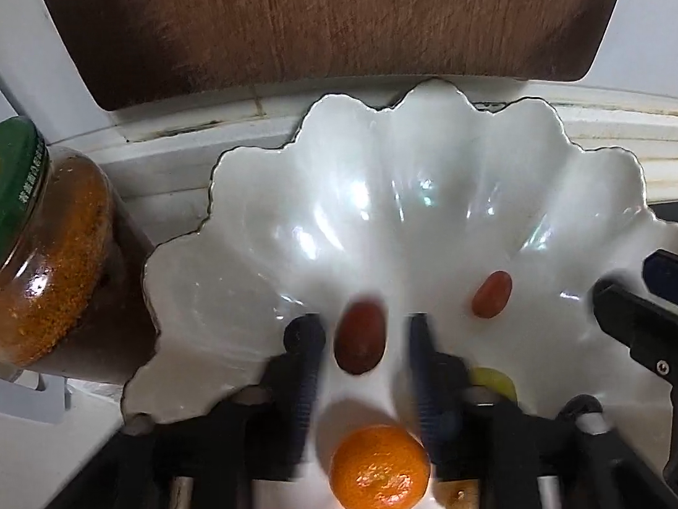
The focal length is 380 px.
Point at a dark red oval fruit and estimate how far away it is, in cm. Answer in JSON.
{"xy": [361, 337], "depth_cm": 11.5}
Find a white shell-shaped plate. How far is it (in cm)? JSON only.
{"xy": [430, 191], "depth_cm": 22.5}
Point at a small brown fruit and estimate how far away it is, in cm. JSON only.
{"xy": [458, 501], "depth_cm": 13.5}
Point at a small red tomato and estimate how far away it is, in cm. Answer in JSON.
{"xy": [491, 295], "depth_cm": 19.1}
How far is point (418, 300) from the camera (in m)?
0.21
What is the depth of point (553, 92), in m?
0.23
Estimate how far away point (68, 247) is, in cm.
10.9
